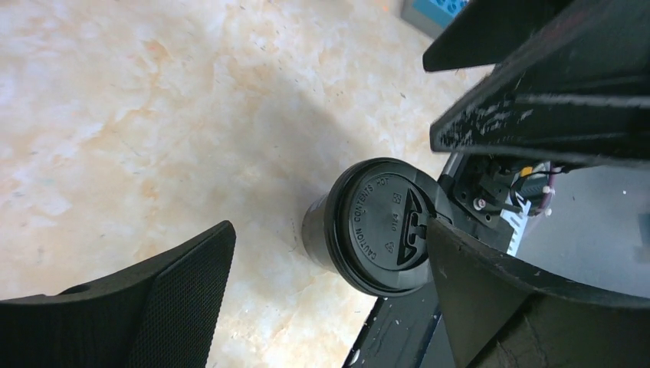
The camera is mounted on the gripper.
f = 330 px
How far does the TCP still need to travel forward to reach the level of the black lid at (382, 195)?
~46 millimeters

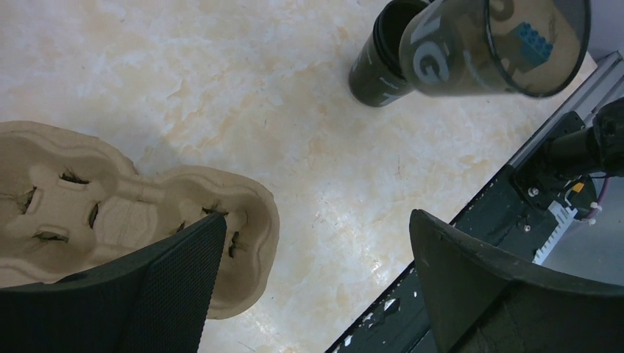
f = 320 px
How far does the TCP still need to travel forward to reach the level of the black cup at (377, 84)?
~210 millimeters

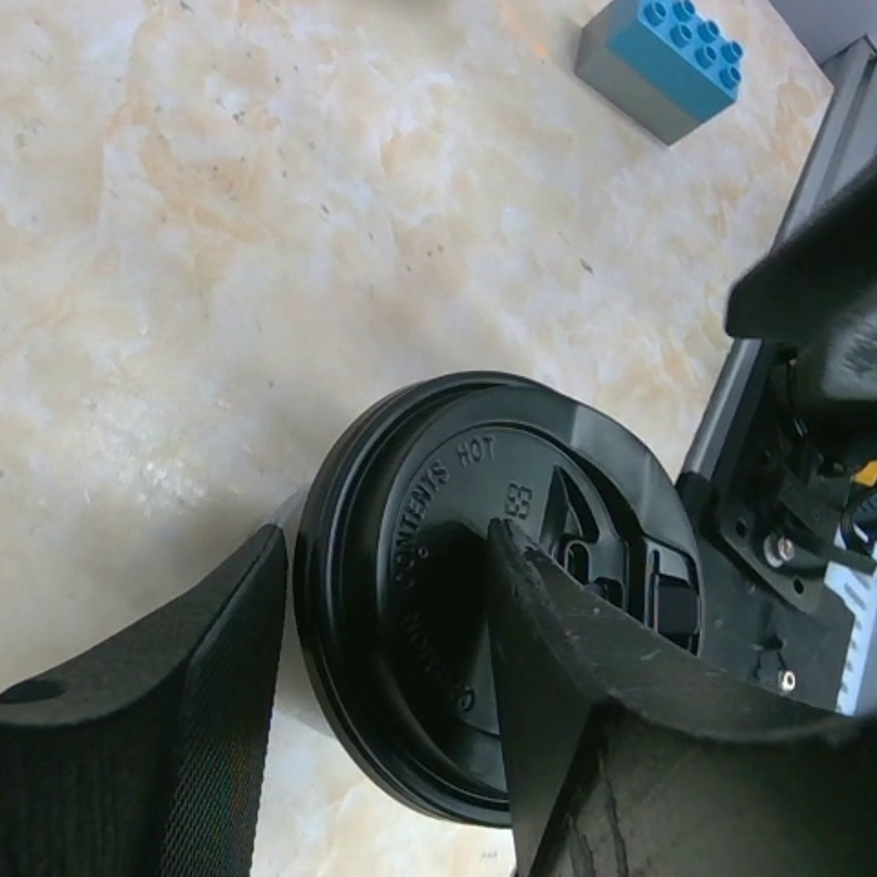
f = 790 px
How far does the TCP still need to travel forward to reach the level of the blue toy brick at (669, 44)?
~269 millimeters

